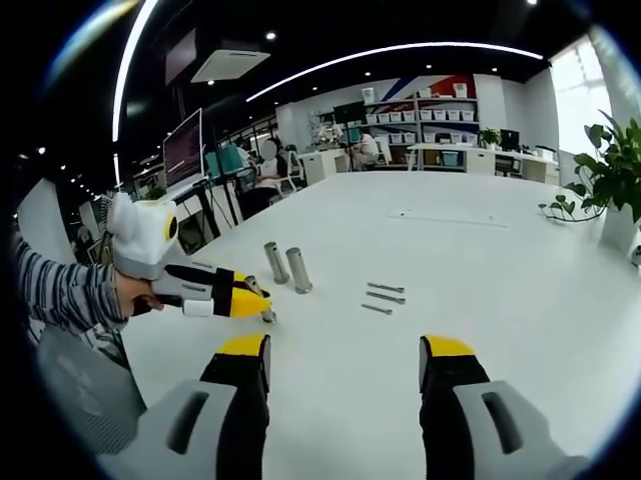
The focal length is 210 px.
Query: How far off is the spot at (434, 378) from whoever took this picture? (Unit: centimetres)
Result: 6.8 centimetres
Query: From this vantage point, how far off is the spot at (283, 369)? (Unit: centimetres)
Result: 18.5 centimetres
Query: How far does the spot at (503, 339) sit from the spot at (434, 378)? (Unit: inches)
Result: 6.7 inches
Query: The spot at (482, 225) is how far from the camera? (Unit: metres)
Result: 0.375 metres
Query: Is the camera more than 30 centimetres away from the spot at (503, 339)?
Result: no
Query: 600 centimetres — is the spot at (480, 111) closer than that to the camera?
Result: yes
